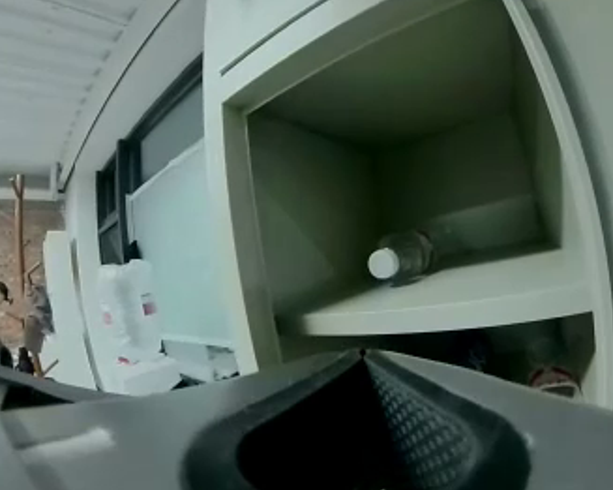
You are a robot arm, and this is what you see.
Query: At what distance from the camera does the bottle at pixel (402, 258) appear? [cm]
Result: 30.7
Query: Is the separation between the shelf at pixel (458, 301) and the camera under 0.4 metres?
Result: yes
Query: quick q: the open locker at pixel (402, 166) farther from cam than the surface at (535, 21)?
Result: yes
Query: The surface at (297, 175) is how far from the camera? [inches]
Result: 14.3
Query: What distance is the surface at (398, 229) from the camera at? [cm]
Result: 55.0
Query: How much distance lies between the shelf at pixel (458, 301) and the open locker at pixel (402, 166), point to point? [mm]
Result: 409
